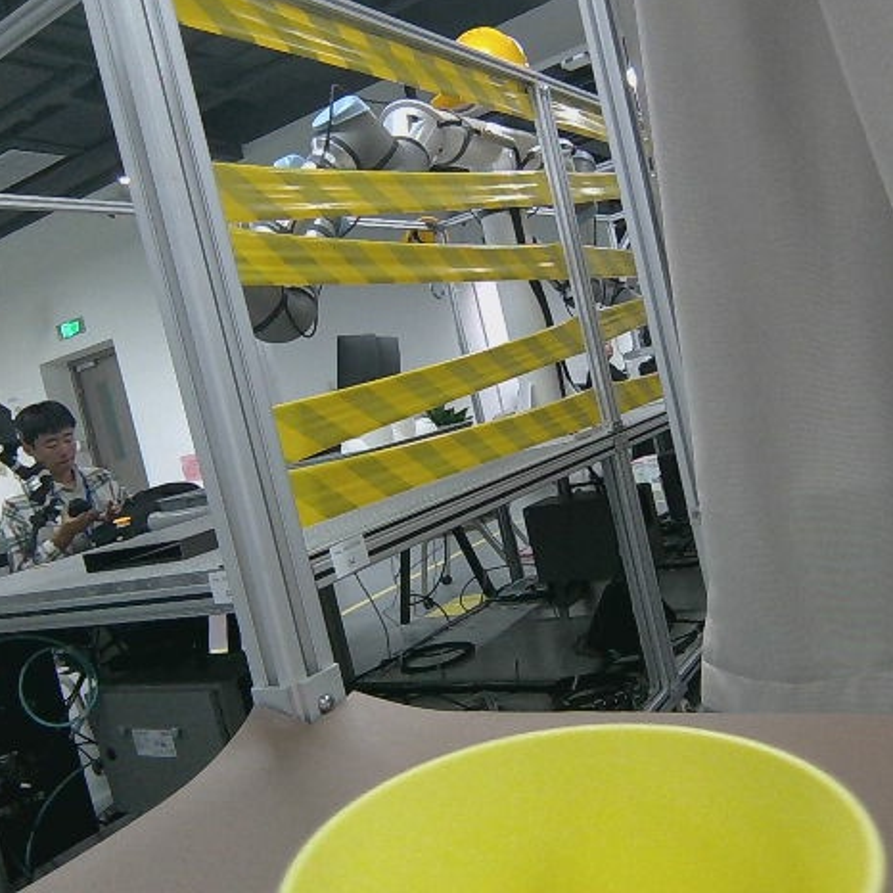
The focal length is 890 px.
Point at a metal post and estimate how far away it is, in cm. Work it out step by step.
Position in the image: (137, 39)
Edges: (173, 351), (251, 332)
Apparent span = √((251 − 173)² + (351 − 332)²) = 80 px
Physical span ≈ 3.9 cm
Depth = focal length × physical span ÷ apparent span = 890 × 3.9 ÷ 80 = 43.4 cm
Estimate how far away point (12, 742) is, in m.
2.07
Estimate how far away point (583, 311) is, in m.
2.23
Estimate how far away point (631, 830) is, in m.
0.17
